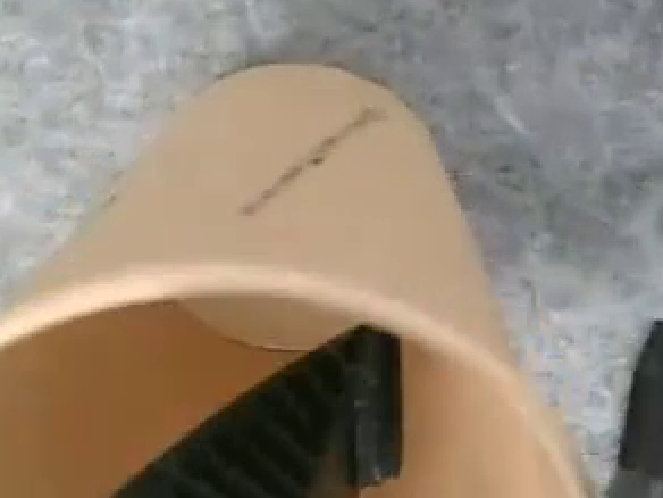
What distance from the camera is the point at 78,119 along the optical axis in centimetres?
17.2

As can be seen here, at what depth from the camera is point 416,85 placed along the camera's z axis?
0.168 m

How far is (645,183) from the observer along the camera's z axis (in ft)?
0.580

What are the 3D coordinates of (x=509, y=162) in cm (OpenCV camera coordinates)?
(3.1, -1.5, 17.5)

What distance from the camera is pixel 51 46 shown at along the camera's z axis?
166mm

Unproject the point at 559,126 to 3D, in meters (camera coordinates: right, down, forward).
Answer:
(0.039, -0.021, 0.172)

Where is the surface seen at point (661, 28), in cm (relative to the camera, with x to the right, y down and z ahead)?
(5.4, -3.6, 16.2)

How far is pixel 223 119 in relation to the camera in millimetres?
141

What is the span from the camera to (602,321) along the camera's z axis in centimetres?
19.3

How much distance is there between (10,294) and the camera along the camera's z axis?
0.617ft

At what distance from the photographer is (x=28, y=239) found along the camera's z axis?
18.3 cm

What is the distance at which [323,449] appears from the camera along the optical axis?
109mm
